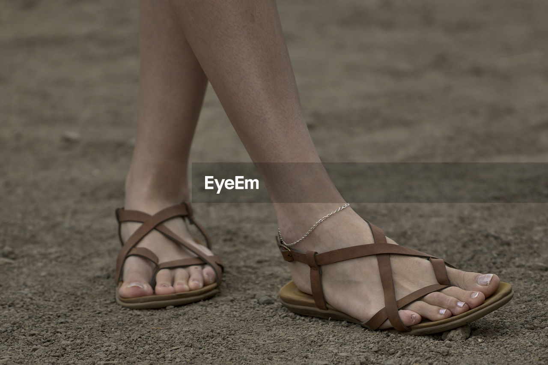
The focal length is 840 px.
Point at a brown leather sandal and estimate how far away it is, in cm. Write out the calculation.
Position in the image: (388, 288)
Edges: (287, 282), (506, 302)
Size in pixels = √((506 - 287)² + (302 - 282)²) = 220 px
True size ≈ 20.8 cm
Distance from the camera = focal length · true size / size in pixels = 840 · 20.8 / 220 = 79.4 cm
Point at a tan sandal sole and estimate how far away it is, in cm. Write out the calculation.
Position in the image: (422, 327)
Edges: (283, 303), (511, 298)
Size in pixels = √((511 - 283)² + (303 - 298)²) = 228 px
True size ≈ 20.9 cm
Distance from the camera = focal length · true size / size in pixels = 840 · 20.9 / 228 = 77.0 cm
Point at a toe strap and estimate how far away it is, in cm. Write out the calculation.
Position in the image: (399, 306)
Edges: (369, 327), (448, 285)
Size in pixels = √((448 - 369)² + (327 - 285)²) = 89 px
True size ≈ 8.5 cm
Distance from the camera = focal length · true size / size in pixels = 840 · 8.5 / 89 = 80.2 cm
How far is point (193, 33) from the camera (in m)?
0.80
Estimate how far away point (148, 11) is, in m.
0.93
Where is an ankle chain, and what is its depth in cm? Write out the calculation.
Position in the image: (311, 227)
Edges: (281, 243), (349, 204)
Size in pixels = √((349 - 281)² + (243 - 204)²) = 78 px
True size ≈ 8.0 cm
Distance from the camera = focal length · true size / size in pixels = 840 · 8.0 / 78 = 86.2 cm
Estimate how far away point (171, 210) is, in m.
0.95
